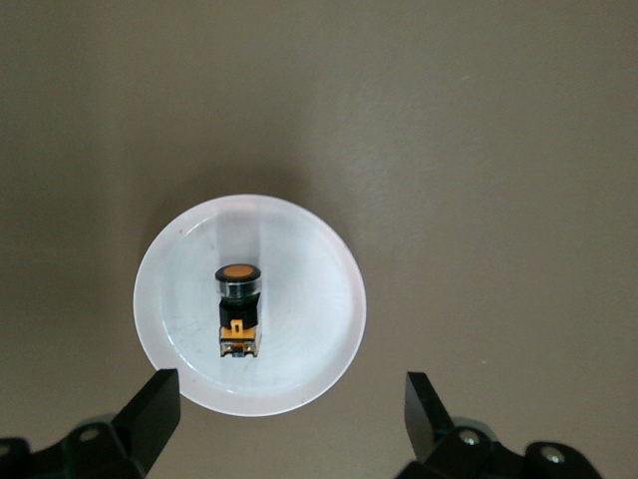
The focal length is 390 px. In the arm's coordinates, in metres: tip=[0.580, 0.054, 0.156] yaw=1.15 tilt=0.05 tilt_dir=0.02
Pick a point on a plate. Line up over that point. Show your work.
Plate: at (310, 298)
Spot straight below the gripper: (302, 282)
Gap right in the picture ≈ 0.007 m
Gap up in the picture ≈ -0.015 m
Picture right, in the arm's axes = (cos(yaw), sin(yaw)) = (cos(1.15), sin(1.15)) = (0.408, 0.913)
Picture up, in the arm's axes = (-sin(yaw), cos(yaw)) = (-0.913, 0.408)
Move = gap right * picture right + gap up * picture up = 0.007 * (0.408, 0.913) + (-0.015) * (-0.913, 0.408) = (0.017, 0.000) m
Goal = tip + move = (0.580, 0.054) + (0.017, 0.000) = (0.597, 0.054) m
Length of the move = sqrt(0.017^2 + 0.000^2) = 0.017 m
Lined up before moving (within 0.02 m)? 0.017 < 0.02, so yes
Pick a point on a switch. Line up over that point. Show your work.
Switch: at (237, 298)
Spot straight below the gripper: (302, 282)
Gap right in the picture ≈ -0.047 m
Gap up in the picture ≈ -0.002 m
Picture right, in the arm's axes = (cos(yaw), sin(yaw)) = (cos(1.15), sin(1.15)) = (0.408, 0.913)
Picture up, in the arm's axes = (-sin(yaw), cos(yaw)) = (-0.913, 0.408)
Move = gap right * picture right + gap up * picture up = -0.047 * (0.408, 0.913) + (-0.002) * (-0.913, 0.408) = (-0.017, -0.044) m
Goal = tip + move = (0.580, 0.054) + (-0.017, -0.044) = (0.563, 0.010) m
Length of the move = sqrt((-0.017)^2 + (-0.044)^2) = 0.047 m
Lined up before moving (within 0.02 m)? 0.047 >= 0.02, so no
